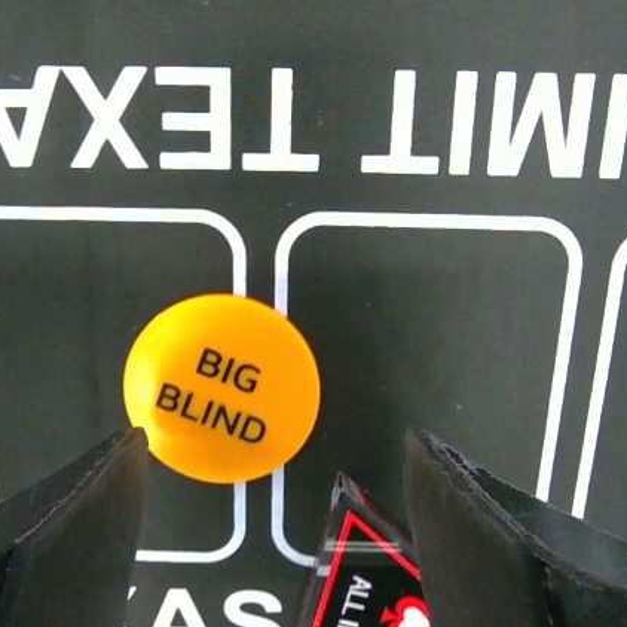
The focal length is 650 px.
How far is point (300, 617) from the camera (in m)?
0.177
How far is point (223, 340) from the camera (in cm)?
15.5
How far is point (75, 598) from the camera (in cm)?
9.7
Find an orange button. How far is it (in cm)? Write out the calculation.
Position in the image: (222, 375)
Opposite edges: (124, 389), (318, 389)
Span in pixels = 318 - 124 = 194 px
Real span: about 4.8 cm
Distance from the camera = focal length * real span / span in pixels = 650 * 4.8 / 194 = 16.1 cm
